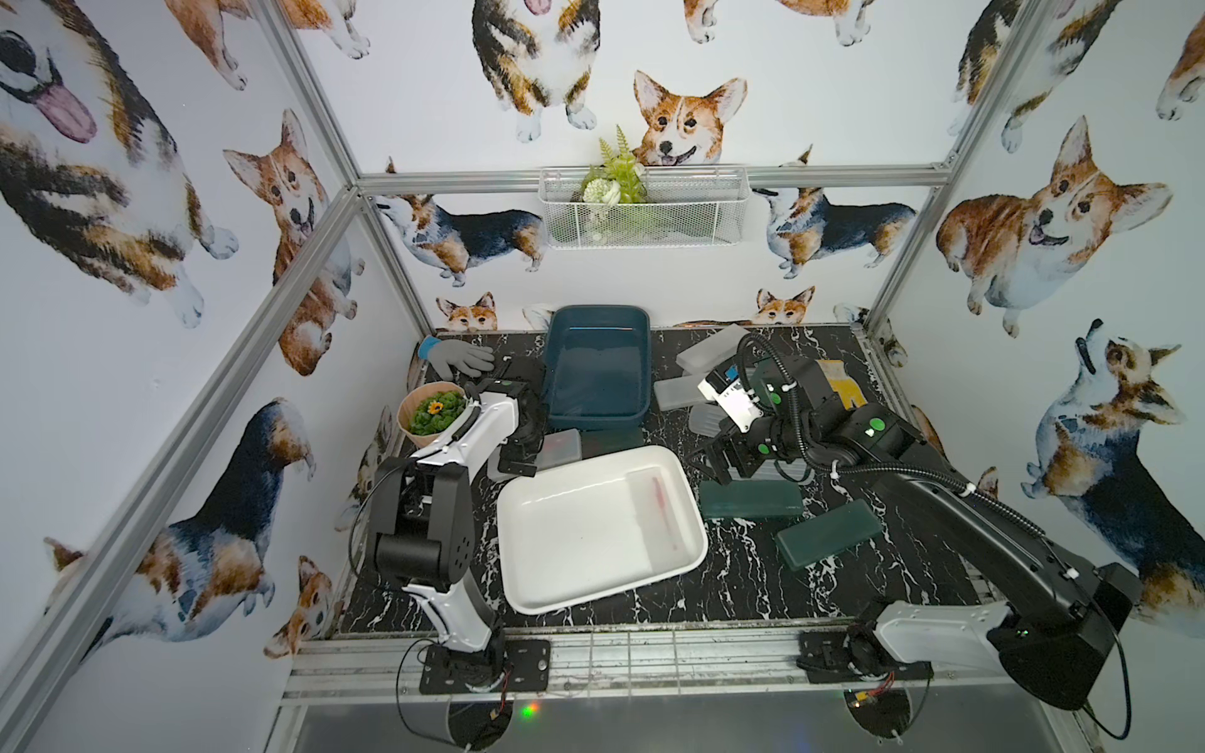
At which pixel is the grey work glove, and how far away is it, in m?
(447, 355), 1.185 m
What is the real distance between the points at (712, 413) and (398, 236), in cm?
80.8
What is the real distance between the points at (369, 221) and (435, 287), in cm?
21.8
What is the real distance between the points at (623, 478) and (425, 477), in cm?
50.7
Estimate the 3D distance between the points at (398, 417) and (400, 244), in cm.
41.1
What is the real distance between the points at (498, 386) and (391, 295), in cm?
61.3
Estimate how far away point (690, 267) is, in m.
1.151
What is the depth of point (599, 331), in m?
1.234
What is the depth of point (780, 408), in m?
0.559
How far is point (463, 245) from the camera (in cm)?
108.4
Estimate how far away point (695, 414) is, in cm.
105.5
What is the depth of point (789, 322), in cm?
128.3
